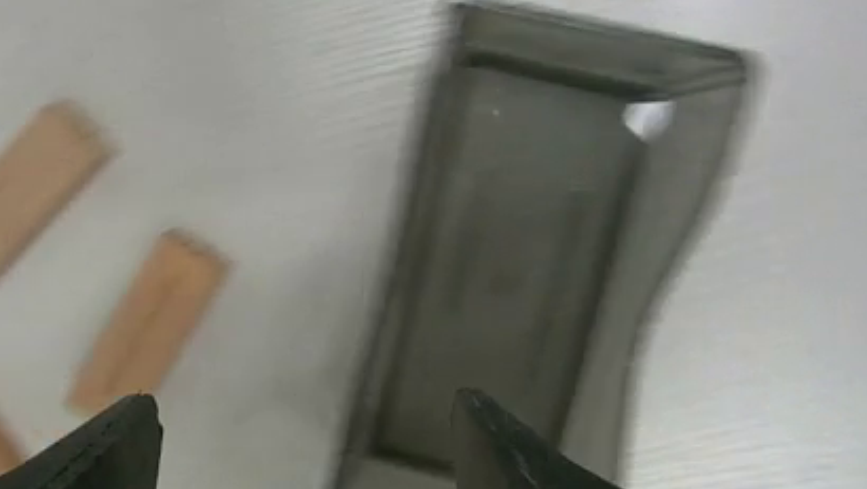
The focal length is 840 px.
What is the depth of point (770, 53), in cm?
26.2
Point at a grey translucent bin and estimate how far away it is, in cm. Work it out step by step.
Location: (572, 151)
Edge pixels: (391, 265), (639, 327)
Size in pixels = sqrt((639 - 391)**2 + (327 - 265)**2) = 256 px
Actual size ~ 8.7 cm
Distance from the camera = focal length * actual size / size in pixels = 840 * 8.7 / 256 = 28.5 cm
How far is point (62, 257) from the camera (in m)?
0.305
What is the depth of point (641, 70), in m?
0.268
